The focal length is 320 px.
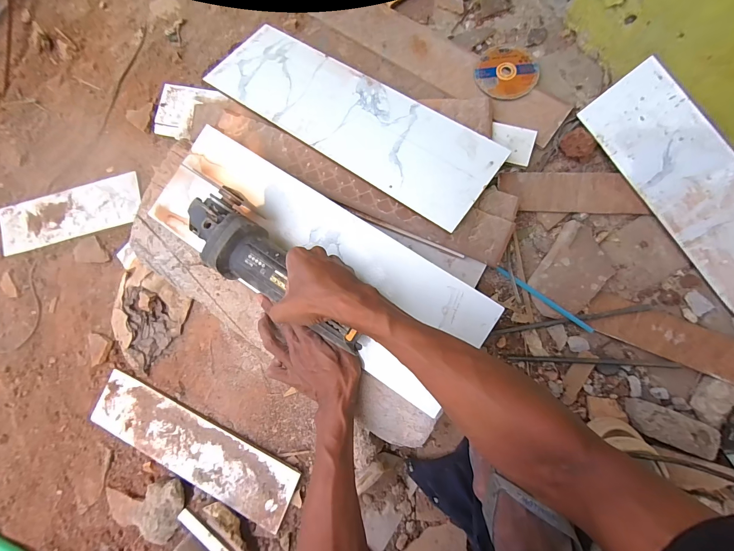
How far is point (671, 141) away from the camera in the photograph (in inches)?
16.80

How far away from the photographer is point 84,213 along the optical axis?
0.606 meters

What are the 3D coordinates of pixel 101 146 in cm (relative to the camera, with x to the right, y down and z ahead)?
(-53.0, -25.7, 63.5)

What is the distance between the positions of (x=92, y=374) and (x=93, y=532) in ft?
0.912

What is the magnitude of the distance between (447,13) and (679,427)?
0.706 meters

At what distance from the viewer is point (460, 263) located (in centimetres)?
49.5

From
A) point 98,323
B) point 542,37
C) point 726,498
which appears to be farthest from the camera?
point 98,323

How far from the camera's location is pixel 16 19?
0.659 m

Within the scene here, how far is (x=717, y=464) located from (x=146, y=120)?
3.408 ft

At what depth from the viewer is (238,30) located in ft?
2.000

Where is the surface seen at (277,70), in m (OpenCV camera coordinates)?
(-0.150, -0.344, 0.533)

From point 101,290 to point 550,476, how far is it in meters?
0.744

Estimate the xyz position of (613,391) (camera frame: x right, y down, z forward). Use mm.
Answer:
(357, 168, 459)

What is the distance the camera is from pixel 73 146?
25.03 inches

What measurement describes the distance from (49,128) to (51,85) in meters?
0.090

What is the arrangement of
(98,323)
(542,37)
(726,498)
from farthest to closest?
1. (98,323)
2. (542,37)
3. (726,498)

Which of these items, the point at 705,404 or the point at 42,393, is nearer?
the point at 705,404

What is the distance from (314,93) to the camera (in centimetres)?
51.4

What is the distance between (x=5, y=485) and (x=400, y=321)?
0.846 metres

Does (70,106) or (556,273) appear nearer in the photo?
(556,273)

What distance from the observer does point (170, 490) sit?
1.683 feet

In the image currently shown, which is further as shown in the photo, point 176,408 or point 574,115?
point 176,408

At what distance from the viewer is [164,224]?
1.539 feet
